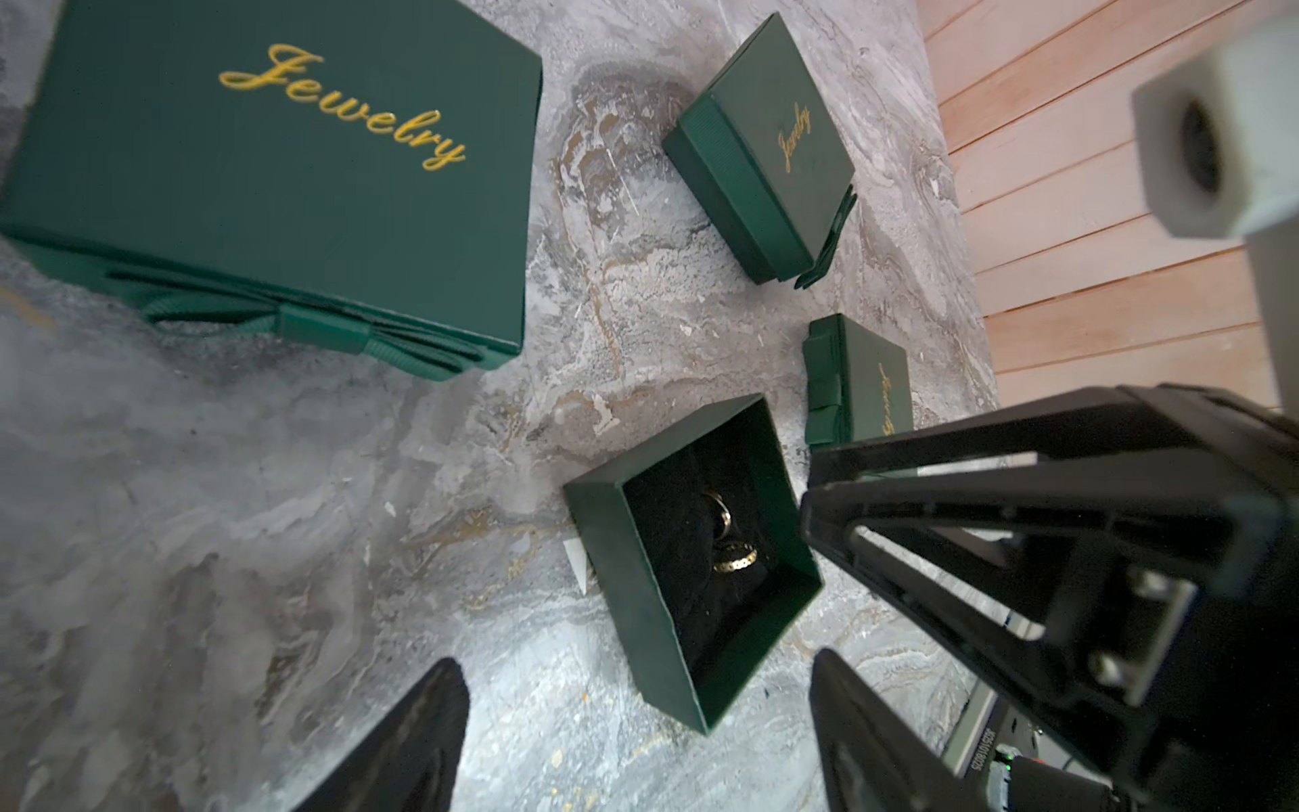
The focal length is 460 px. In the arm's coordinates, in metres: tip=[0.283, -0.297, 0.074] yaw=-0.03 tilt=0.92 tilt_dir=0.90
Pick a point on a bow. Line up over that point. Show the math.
Bow: pixel (823, 384)
Where the gripper would land: (520, 625)
Gap right in the picture ≈ 0.164 m
Gap up in the picture ≈ 0.098 m
Picture right, in the arm's axes = (cos(yaw), sin(yaw)) = (cos(-0.03), sin(-0.03)) = (1.000, -0.030)
Picture up, in the arm's axes = (-sin(yaw), cos(yaw)) = (0.030, 1.000)
Move = gap right · picture right + gap up · picture up = 0.164 · (1.000, -0.030) + 0.098 · (0.030, 1.000) = (0.167, 0.093) m
New position = tip + move = (0.283, -0.297) + (0.167, 0.093) = (0.450, -0.204) m
Length of the move = √(0.167² + 0.093²) = 0.191 m
Lined up to begin with (within 0.02 m)? 0.191 ≥ 0.02, so no
